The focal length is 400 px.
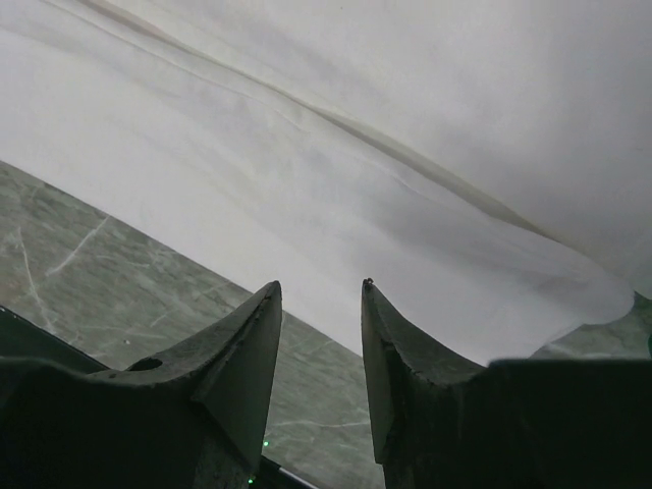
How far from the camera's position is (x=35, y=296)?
1.138 ft

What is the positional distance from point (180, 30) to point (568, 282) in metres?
0.195

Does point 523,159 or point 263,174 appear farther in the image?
point 263,174

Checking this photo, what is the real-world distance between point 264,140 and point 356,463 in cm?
30.1

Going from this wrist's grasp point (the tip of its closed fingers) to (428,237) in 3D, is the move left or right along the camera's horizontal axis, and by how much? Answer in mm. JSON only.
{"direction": "right", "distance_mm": 48}

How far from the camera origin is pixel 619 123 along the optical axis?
0.434ft

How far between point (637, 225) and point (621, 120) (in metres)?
0.044

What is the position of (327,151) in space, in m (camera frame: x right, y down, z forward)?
(-0.003, -0.039, 0.172)

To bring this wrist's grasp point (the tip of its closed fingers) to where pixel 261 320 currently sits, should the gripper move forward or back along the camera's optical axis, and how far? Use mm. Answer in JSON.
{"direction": "back", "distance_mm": 38}

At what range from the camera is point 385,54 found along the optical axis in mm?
142

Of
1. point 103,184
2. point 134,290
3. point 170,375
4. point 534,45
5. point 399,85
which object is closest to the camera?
point 170,375

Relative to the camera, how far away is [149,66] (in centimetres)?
17.3

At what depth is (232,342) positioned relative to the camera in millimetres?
90

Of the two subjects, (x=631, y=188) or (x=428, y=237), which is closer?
(x=631, y=188)

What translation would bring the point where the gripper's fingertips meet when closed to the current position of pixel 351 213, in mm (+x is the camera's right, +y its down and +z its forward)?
(14, -32, 39)

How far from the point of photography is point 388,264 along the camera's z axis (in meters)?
0.201

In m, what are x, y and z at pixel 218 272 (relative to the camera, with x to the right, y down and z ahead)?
(-0.071, 0.018, 0.246)

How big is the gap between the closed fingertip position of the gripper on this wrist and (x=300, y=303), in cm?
9.4

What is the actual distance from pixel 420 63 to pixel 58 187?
227mm

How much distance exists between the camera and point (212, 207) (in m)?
0.213

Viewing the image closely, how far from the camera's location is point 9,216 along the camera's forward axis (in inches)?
11.07

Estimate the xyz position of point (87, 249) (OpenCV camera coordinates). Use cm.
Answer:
(-17.1, 0.5, 27.6)

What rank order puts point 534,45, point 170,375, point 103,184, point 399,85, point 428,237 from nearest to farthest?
point 170,375, point 534,45, point 399,85, point 428,237, point 103,184

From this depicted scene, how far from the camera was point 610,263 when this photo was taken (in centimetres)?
16.4

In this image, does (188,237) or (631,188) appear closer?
(631,188)

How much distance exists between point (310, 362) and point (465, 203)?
6.44 inches

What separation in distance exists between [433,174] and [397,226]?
3.1 cm
